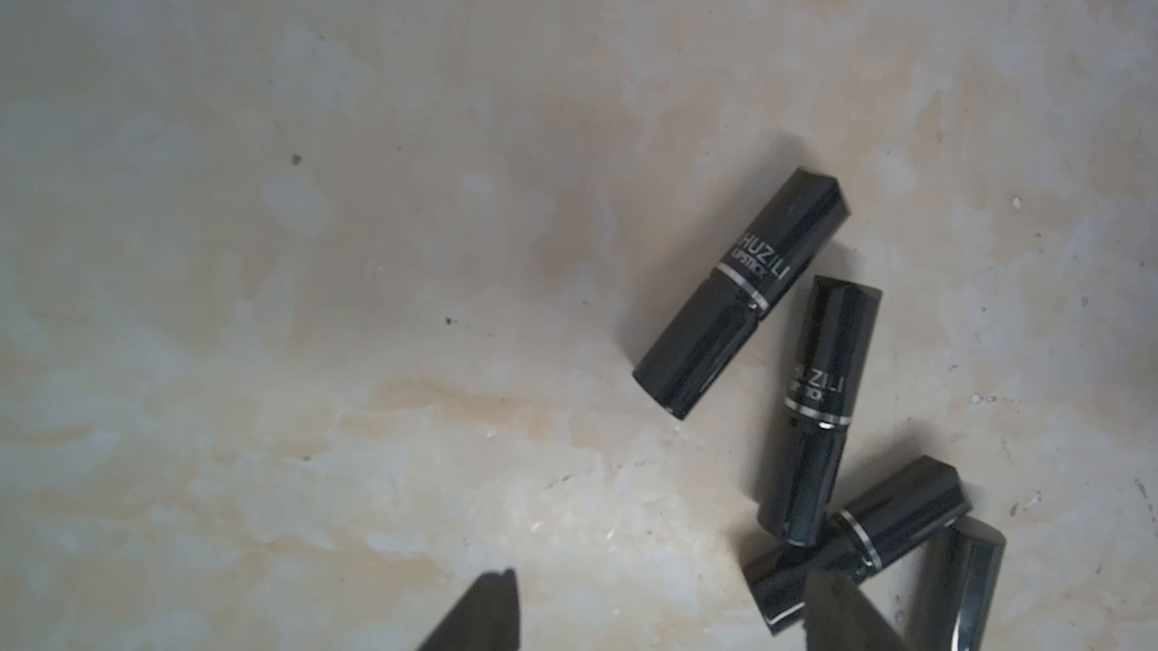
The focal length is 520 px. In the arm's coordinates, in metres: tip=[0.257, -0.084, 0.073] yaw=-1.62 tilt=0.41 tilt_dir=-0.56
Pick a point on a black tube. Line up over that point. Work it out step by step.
Black tube: pixel (806, 211)
Spot straight below the gripper: (604, 449)
Error right in the image ≈ 0.055 m
Error up in the image ≈ 0.066 m
Image right, in the arm's axes = (cos(yaw), sin(yaw)) = (cos(-1.62), sin(-1.62)) = (-0.049, -0.999)
Image up, in the arm's axes = (-sin(yaw), cos(yaw)) = (0.999, -0.049)
Move = error right × image right + error up × image up = 0.055 × (-0.049, -0.999) + 0.066 × (0.999, -0.049) = (0.063, -0.058) m
New position = tip + move = (0.257, -0.084) + (0.063, -0.058) = (0.320, -0.142) m
Length of the move = √(0.063² + (-0.058)²) = 0.086 m
Lined up before the move (within 0.02 m)? 0.086 ≥ 0.02, so no
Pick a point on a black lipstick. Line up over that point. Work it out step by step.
Black lipstick: pixel (903, 512)
Spot straight below the gripper: (604, 449)
Error right in the image ≈ 0.092 m
Error up in the image ≈ -0.021 m
Image right, in the arm's axes = (cos(yaw), sin(yaw)) = (cos(-1.62), sin(-1.62)) = (-0.049, -0.999)
Image up, in the arm's axes = (-sin(yaw), cos(yaw)) = (0.999, -0.049)
Move = error right × image right + error up × image up = 0.092 × (-0.049, -0.999) + (-0.021) × (0.999, -0.049) = (-0.025, -0.091) m
New position = tip + move = (0.257, -0.084) + (-0.025, -0.091) = (0.232, -0.175) m
Length of the move = √((-0.025)² + (-0.091)²) = 0.094 m
Lined up before the move (within 0.02 m)? 0.094 ≥ 0.02, so no
